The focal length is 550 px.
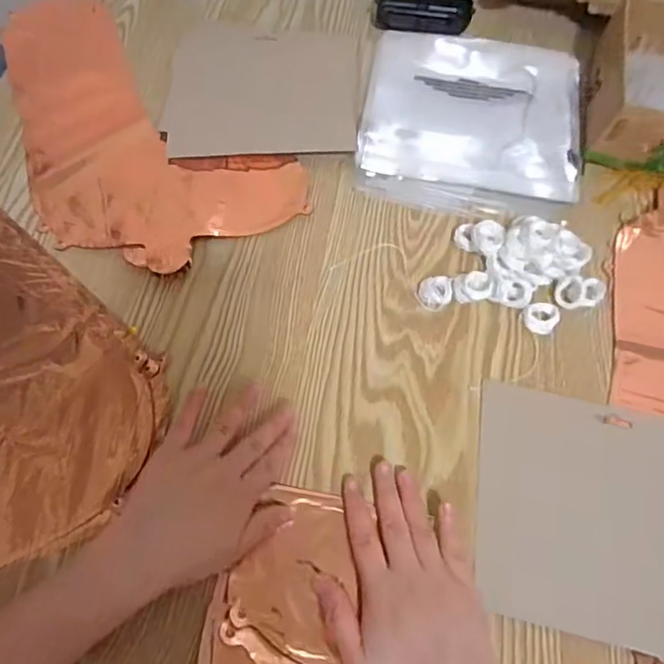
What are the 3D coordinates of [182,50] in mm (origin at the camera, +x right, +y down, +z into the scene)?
(-174, -327, 602)

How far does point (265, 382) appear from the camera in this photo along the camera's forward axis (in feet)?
1.469

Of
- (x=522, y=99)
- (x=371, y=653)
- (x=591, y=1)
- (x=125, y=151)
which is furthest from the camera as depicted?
(x=591, y=1)

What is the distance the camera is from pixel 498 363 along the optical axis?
1.600 ft

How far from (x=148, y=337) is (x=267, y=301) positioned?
0.108 meters

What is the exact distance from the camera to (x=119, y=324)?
0.456m

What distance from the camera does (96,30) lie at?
0.624 meters

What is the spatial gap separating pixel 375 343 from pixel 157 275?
19.9 cm

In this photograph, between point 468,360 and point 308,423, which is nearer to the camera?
point 308,423

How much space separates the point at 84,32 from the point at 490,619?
0.723m

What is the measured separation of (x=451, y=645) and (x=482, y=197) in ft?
1.248

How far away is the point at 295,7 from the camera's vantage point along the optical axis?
0.674 metres

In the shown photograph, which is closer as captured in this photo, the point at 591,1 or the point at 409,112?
the point at 409,112

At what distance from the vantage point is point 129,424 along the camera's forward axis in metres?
0.418

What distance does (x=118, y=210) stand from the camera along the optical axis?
0.500m

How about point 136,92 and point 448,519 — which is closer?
point 448,519

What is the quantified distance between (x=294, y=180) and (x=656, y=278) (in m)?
0.337

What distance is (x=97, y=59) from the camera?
0.603 meters

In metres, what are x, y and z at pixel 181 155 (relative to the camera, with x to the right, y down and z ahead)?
(-0.157, -0.183, 0.543)

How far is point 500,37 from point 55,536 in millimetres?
697

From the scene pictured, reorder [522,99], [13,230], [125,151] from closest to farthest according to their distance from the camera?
[13,230] < [125,151] < [522,99]

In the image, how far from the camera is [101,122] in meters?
0.567

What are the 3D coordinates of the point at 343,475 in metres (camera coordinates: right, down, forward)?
(0.004, 0.104, 0.426)
